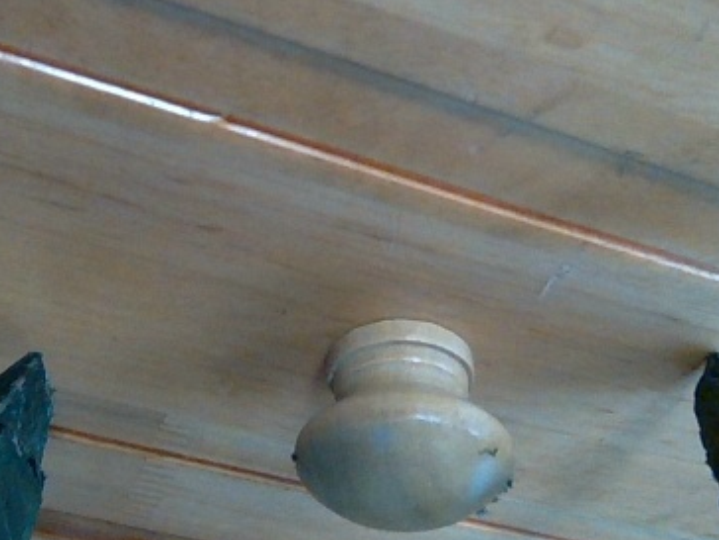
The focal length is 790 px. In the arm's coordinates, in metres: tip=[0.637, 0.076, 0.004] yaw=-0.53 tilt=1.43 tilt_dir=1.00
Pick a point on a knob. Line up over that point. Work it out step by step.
Knob: at (403, 434)
Going straight down, the gripper lands at: (357, 372)
Offset right in the image ~ 0.001 m
Offset up in the image ~ -0.014 m
Image right, in the arm's axes = (cos(yaw), sin(yaw)) = (cos(-0.53), sin(-0.53)) = (0.863, -0.506)
Image up, in the arm's axes = (-sin(yaw), cos(yaw)) = (0.506, 0.863)
Move = offset right * image right + offset up * image up = 0.001 * (0.863, -0.506) + (-0.014) * (0.506, 0.863) = (-0.006, -0.013) m
New position = tip + move = (0.637, 0.076) + (-0.006, -0.013) = (0.631, 0.063) m
Distance to move = sqrt((-0.006)**2 + (-0.013)**2) = 0.014 m
Lined up to begin with (within 0.02 m)? 0.014 < 0.02, so yes
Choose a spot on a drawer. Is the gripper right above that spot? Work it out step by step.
Drawer: at (257, 48)
Going straight down, the gripper lands at: (357, 372)
Offset right in the image ~ -0.025 m
Offset up in the image ~ -0.001 m
Image right, in the arm's axes = (cos(yaw), sin(yaw)) = (cos(-0.53), sin(-0.53)) = (0.863, -0.506)
Image up, in the arm's axes = (-sin(yaw), cos(yaw)) = (0.506, 0.863)
Move = offset right * image right + offset up * image up = -0.025 * (0.863, -0.506) + (-0.001) * (0.506, 0.863) = (-0.022, 0.012) m
New position = tip + move = (0.637, 0.076) + (-0.022, 0.012) = (0.615, 0.088) m
Distance to move = sqrt((-0.022)**2 + 0.012**2) = 0.025 m
Lined up (within 0.02 m)? 0.025 >= 0.02, so no
